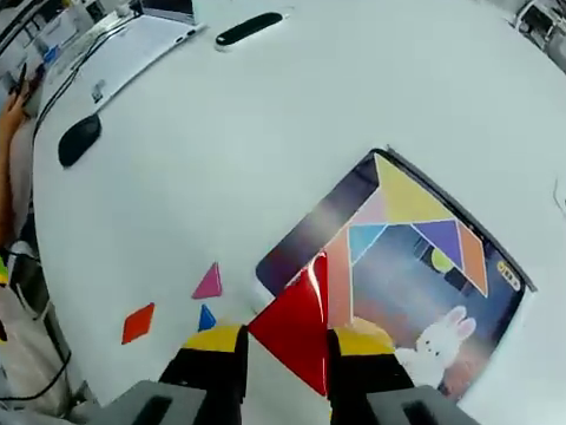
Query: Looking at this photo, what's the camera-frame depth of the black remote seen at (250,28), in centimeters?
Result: It's roughly 31.3 cm from the lens.
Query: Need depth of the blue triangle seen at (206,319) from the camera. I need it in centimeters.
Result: It's roughly 19.2 cm from the lens.
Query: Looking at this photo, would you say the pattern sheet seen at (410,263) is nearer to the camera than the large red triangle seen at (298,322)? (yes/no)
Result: No
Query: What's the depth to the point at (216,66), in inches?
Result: 11.9 in from the camera.
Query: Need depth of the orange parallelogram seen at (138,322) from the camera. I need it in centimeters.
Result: Somewhere near 19.7 cm.
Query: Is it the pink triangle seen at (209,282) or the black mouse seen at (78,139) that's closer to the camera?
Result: It looks like the pink triangle is nearer.
